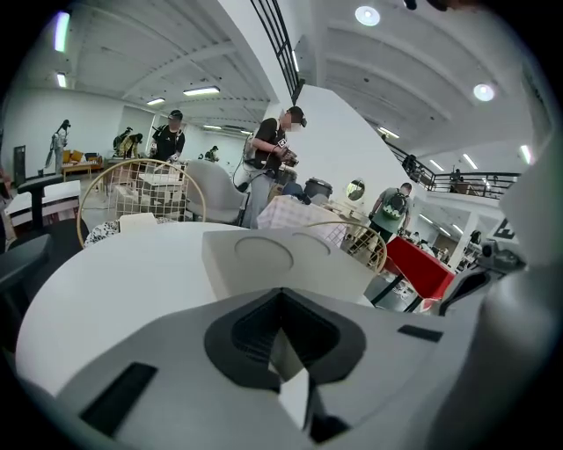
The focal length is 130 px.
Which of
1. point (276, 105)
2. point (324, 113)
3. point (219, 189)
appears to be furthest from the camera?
point (324, 113)

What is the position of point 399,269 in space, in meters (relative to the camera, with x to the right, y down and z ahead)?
(0.944, 0.360, 0.818)

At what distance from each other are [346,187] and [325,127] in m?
1.64

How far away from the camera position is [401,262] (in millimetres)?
828

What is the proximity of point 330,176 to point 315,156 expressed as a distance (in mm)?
613

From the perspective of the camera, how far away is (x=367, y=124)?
2598mm

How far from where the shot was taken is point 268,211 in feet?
3.58

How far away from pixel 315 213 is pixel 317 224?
0.727ft

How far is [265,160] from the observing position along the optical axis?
125.2cm

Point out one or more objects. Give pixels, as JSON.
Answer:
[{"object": "counter", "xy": [115, 282]}]

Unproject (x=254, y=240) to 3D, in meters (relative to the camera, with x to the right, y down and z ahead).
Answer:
(-0.039, 0.024, 0.192)

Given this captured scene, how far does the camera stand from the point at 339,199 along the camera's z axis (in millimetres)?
3163

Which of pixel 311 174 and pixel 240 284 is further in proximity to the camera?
pixel 311 174

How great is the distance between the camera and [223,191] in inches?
30.00

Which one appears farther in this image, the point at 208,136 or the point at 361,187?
the point at 208,136

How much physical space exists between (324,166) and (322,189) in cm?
89.5

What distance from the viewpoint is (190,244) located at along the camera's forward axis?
0.670 feet

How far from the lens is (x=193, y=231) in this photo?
243 millimetres
